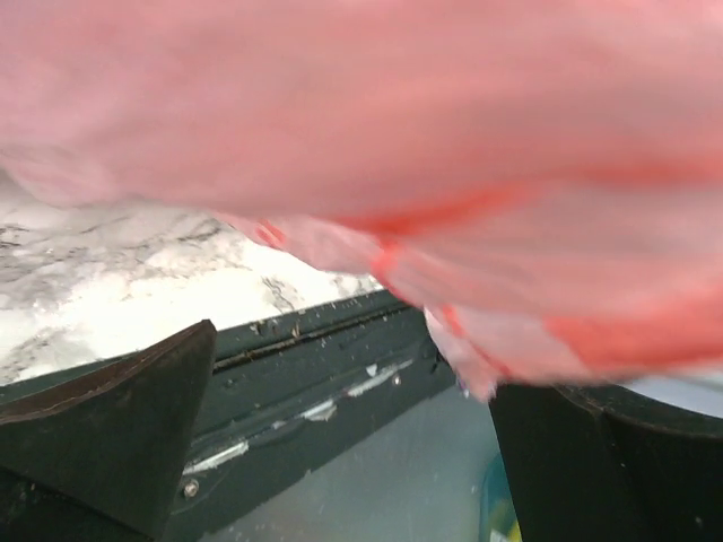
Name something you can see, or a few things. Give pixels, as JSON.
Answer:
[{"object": "bag", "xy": [452, 134]}]

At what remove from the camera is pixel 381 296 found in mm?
452

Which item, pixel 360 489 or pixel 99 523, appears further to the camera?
pixel 360 489

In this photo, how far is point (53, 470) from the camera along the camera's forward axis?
0.240 feet

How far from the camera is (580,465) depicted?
8.2 centimetres

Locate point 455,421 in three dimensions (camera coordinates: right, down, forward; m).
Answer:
(0.126, 0.201, 0.610)

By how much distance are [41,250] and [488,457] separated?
0.68 m

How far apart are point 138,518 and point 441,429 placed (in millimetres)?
525

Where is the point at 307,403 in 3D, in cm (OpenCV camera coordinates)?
(-5.0, 11.2, 38.8)

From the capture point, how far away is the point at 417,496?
1.818ft

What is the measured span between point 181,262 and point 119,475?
0.21 meters

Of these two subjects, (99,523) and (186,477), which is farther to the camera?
(186,477)

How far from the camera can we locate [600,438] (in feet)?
0.24

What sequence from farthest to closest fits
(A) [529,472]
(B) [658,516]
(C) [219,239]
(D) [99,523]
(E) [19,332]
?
(C) [219,239] > (E) [19,332] > (A) [529,472] > (D) [99,523] > (B) [658,516]

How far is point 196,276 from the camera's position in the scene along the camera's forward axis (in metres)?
0.29

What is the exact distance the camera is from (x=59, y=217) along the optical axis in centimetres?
22.9

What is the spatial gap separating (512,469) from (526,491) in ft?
0.03

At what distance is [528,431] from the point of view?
0.11 m
